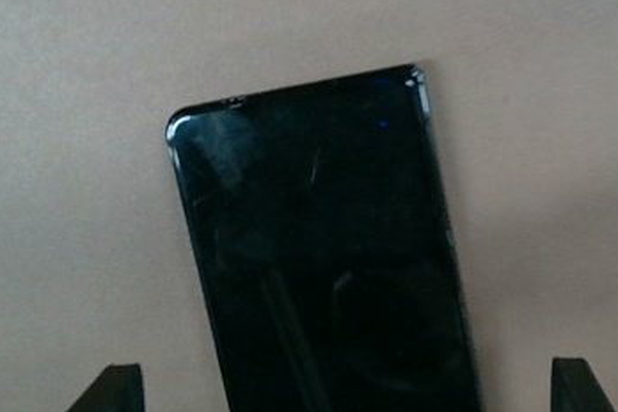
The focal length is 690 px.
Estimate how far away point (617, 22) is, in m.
0.19
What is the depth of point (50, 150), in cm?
19.1
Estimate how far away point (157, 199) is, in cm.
19.4
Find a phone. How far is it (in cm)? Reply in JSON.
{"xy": [311, 194], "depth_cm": 18.6}
